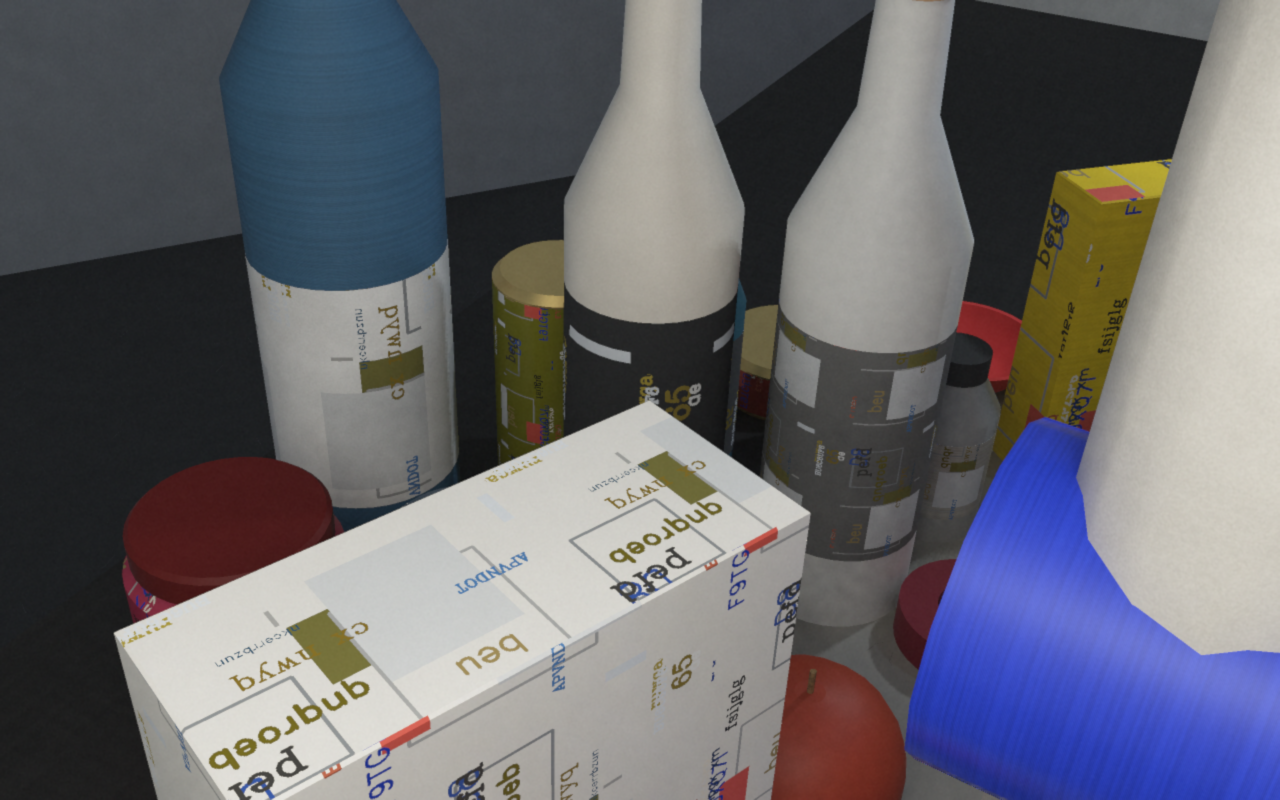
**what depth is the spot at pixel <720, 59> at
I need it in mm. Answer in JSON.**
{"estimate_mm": 3206}

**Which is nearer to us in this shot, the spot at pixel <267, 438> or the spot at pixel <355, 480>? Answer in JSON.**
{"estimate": "spot at pixel <355, 480>"}

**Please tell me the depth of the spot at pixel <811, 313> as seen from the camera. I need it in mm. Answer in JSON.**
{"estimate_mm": 520}

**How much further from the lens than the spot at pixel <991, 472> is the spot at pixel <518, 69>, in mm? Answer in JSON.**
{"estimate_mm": 2260}

